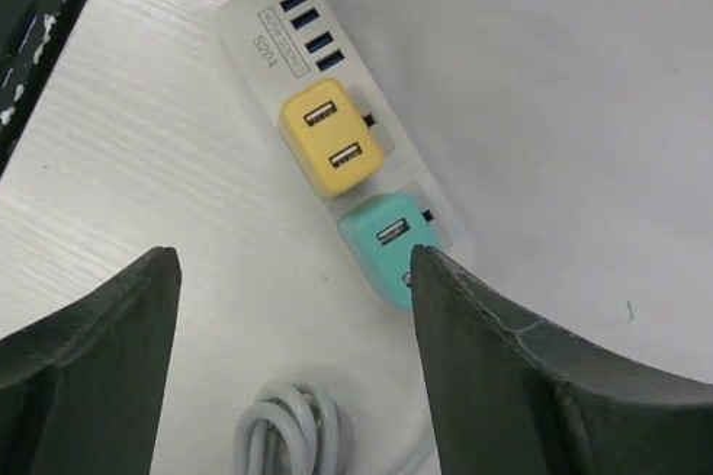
Is the yellow plug near x=339, y=154 too wide for the jaws at an opening of 5 centimeters? -> No
In the picture, does the path from the teal plug near x=385, y=227 to the yellow plug near x=339, y=154 go down or up? -> up
To get the teal plug near x=385, y=227 onto the white power strip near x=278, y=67, is the required image direction down or up? -> up
Where is the teal plug near x=385, y=227 relative to the white power strip in the image, left or right? -> right
